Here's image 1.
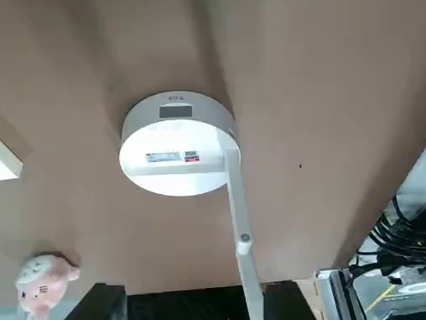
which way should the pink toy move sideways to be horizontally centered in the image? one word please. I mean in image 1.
right

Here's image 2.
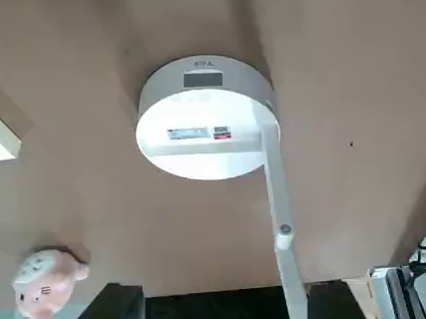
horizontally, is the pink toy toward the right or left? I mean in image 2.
left

